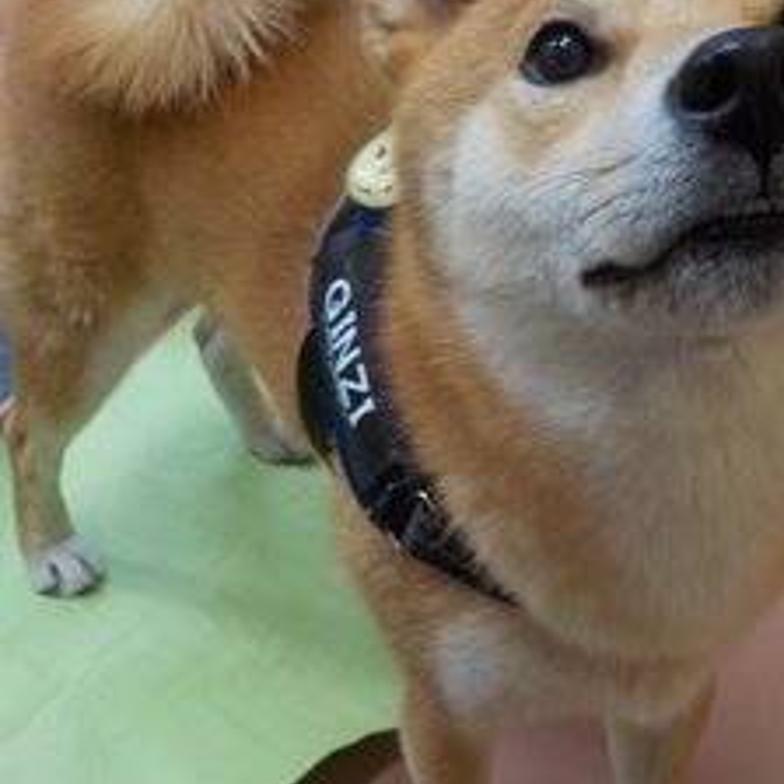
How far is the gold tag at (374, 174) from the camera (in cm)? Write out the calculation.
Endpoints: (381, 131), (386, 210)
True size ≈ 2.9 cm
Size in the image = √((386 - 381)² + (210 - 131)²) = 79 px
Focal length ≈ 1210 px
Depth = focal length · true size / size in the image = 1210 · 2.9 / 79 = 44.4 cm
